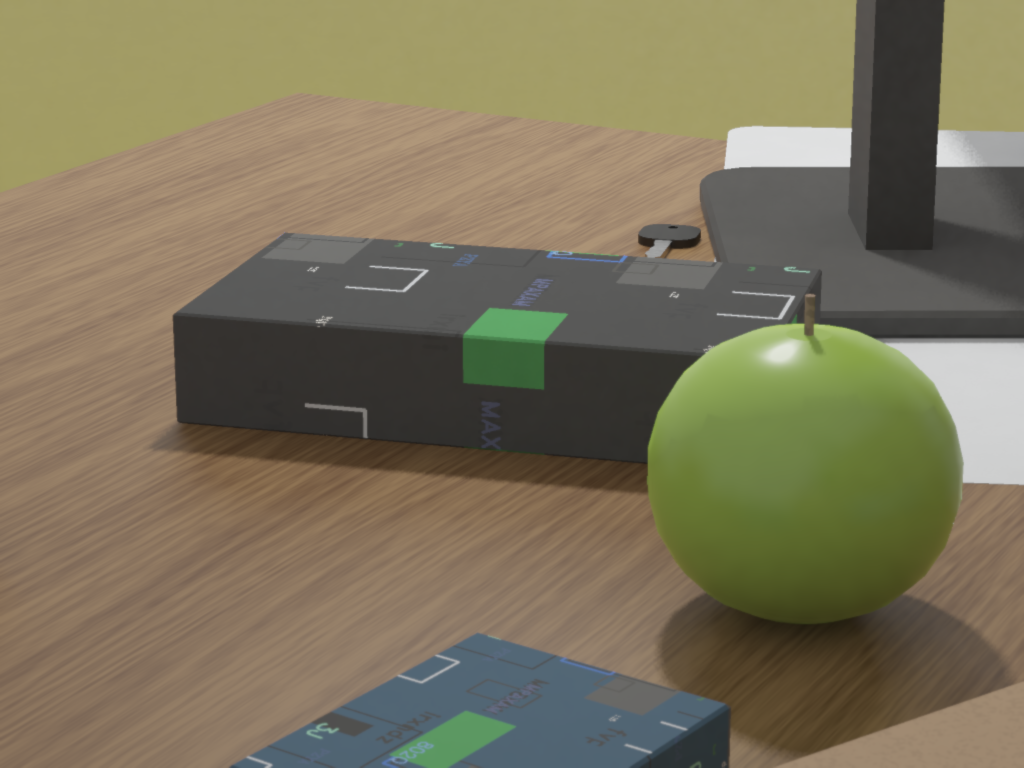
- What distance separates the box at <464, 342> from the camera?
- 80.4 centimetres
- What distance separates the key at <668, 238> from the camera?
- 103.9 centimetres
- What distance separates point <547, 537> from the camera?
- 74.4 centimetres
- What distance separates point <683, 356> from the camera?
- 78.7 centimetres
- What distance separates point <262, 239> from the camera?
- 105.3 centimetres
- What distance separates point <296, 291> from the camera?
- 84.9 centimetres
